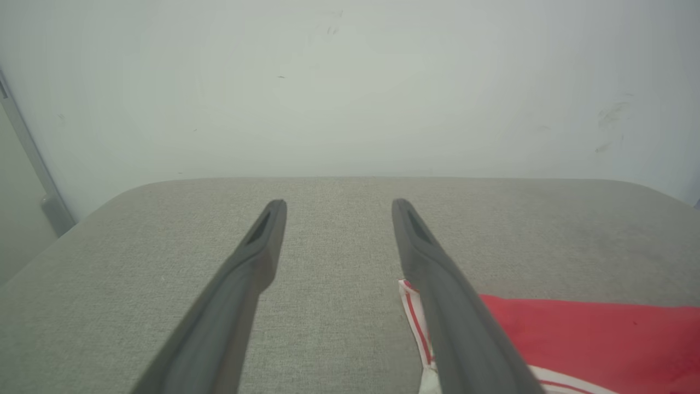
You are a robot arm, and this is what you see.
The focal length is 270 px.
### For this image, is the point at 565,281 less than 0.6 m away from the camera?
Yes

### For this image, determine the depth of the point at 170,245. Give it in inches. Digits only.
12.8

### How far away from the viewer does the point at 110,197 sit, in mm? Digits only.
699

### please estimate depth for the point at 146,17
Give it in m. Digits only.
0.520

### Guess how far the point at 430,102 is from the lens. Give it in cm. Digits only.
62.9

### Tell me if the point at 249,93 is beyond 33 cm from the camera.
Yes

